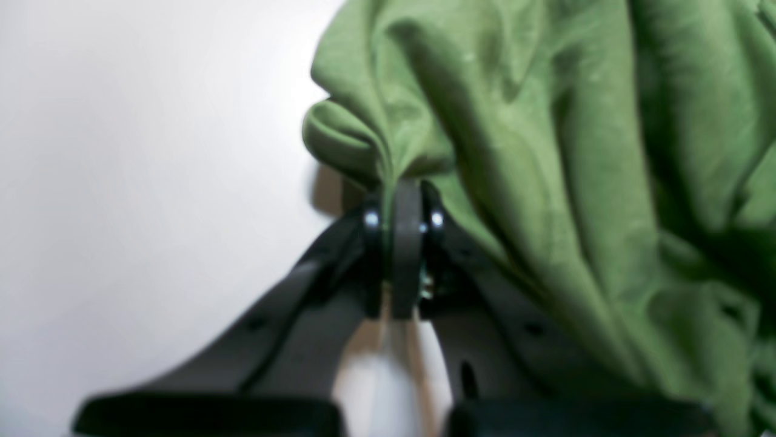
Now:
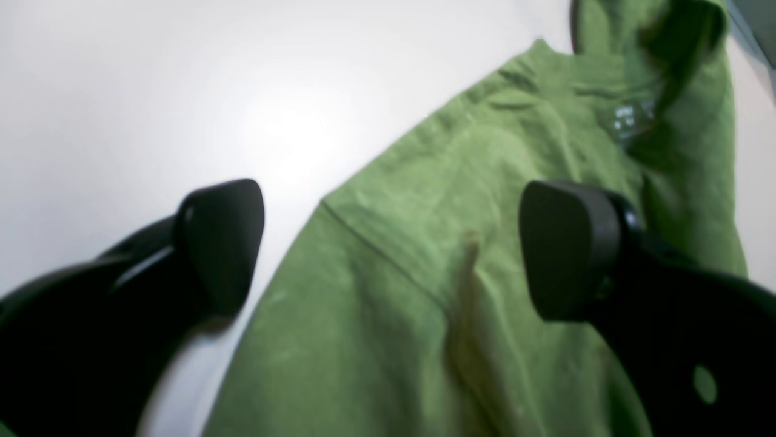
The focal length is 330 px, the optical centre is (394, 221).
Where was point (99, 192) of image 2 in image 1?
[191, 43]
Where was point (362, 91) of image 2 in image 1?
out of view
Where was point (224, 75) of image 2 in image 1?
out of view
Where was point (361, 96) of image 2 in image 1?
out of view
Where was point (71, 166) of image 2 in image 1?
[171, 29]
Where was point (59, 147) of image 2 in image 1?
[160, 18]
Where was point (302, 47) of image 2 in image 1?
out of view
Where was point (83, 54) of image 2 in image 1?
out of view
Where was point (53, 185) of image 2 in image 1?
[163, 44]
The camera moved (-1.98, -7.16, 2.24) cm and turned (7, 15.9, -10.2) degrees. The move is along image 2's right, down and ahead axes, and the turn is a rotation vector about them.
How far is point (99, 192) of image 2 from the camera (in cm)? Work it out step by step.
Same point in image 1: (191, 43)
Lens distortion: small
With the camera's turn undone = (191, 43) rotated by (-7, -15.9, 10.2) degrees = (99, 13)
Parallax in y = 13 - 192 = -179 px
Pixels from centre = 13 - 221 = -208 px
Depth = (focal length × move down - pixels from centre × move ahead) / parallax = (330 × (-7.16) - (-208) × 2.24) / (-179) = (-2362.8 - (-465.92)) / (-179) = -1896.88 / (-179) = 10.6 cm
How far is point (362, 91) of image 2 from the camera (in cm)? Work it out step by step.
Same point in image 1: out of view, so can't triangulate
Depth by eye ≈ 14.6 cm
